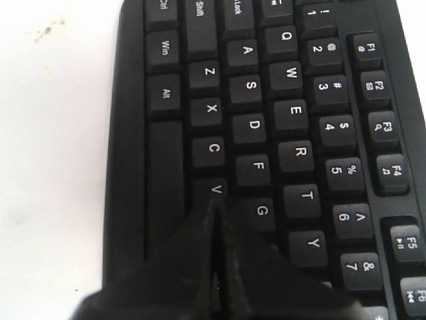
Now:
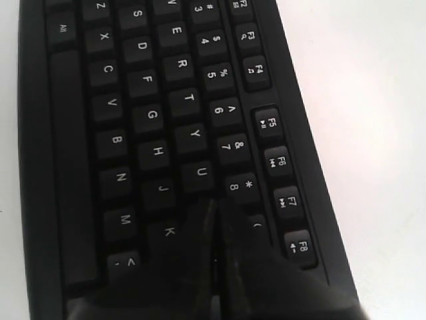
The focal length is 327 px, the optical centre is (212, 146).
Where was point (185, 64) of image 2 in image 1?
[304, 152]
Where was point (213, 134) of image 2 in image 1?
[335, 245]
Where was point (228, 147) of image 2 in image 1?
[355, 266]
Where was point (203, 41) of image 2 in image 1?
[327, 127]
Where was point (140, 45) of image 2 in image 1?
[252, 123]
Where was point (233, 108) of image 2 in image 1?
[363, 217]
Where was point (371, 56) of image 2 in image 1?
out of view
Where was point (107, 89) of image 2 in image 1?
[211, 171]
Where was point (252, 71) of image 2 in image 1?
[388, 172]
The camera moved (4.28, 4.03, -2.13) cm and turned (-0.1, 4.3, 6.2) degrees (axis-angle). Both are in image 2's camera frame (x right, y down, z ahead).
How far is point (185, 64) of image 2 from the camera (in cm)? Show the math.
In image 1: (304, 152)
Lens distortion: small
Without the rotation = (304, 152) rotated by (0.1, -4.3, -6.2) degrees = (278, 143)
Parallax in x = 278 - 185 = 93 px
Pixels from centre = 278 - 212 = 66 px
Depth = (focal length * move right - pixels from centre * move ahead) / parallax = (327 * 4.28 - 66 * (-2.13)) / 93 = (1399.56 - (-140.58)) / 93 = 1540.14 / 93 = 16.6 cm
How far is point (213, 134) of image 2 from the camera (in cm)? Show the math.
In image 1: (335, 245)
Lens distortion: small
Without the rotation = (335, 245) rotated by (0.1, -4.3, -6.2) degrees = (317, 230)
Parallax in x = 317 - 213 = 104 px
Pixels from centre = 317 - 212 = 105 px
Depth = (focal length * move right - pixels from centre * move ahead) / parallax = (327 * 4.28 - 105 * (-2.13)) / 104 = (1399.56 - (-223.65)) / 104 = 1623.21 / 104 = 15.6 cm
